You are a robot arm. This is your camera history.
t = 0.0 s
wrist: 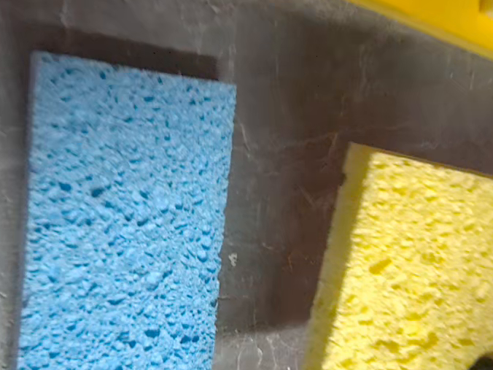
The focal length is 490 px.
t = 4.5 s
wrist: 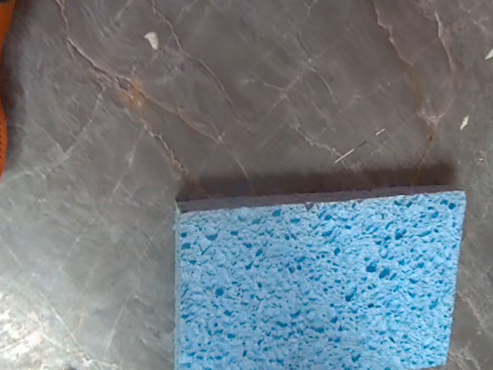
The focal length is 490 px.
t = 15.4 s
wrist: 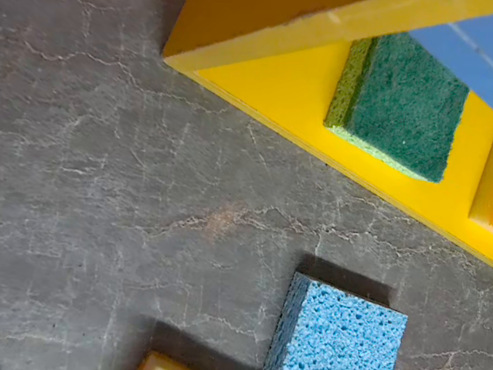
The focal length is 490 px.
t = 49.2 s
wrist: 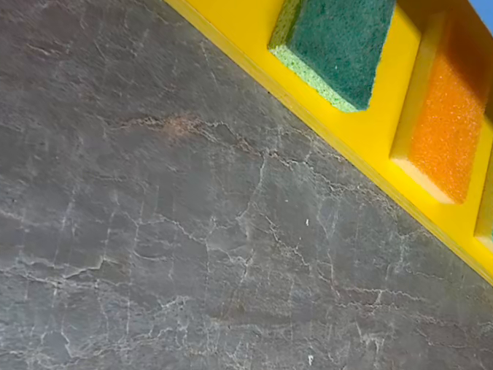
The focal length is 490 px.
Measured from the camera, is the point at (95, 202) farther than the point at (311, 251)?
no

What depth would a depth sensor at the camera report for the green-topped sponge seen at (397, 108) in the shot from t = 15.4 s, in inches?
9.7

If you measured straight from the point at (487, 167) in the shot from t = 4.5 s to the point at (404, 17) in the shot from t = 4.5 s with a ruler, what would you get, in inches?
3.0

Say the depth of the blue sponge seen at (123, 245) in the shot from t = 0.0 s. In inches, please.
7.0

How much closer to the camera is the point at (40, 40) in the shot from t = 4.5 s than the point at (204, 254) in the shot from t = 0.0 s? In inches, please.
1.5

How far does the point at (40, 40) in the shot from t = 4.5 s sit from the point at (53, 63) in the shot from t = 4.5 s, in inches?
0.3

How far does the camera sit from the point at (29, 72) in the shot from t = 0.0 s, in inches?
6.6

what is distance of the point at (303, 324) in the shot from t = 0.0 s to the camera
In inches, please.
9.9

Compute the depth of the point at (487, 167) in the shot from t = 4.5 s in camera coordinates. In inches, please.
8.9

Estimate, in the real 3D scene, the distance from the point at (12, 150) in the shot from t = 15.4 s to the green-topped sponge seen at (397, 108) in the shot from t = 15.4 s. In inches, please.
7.0

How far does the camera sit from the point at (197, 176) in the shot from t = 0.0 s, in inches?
7.5

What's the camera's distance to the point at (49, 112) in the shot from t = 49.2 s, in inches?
8.4

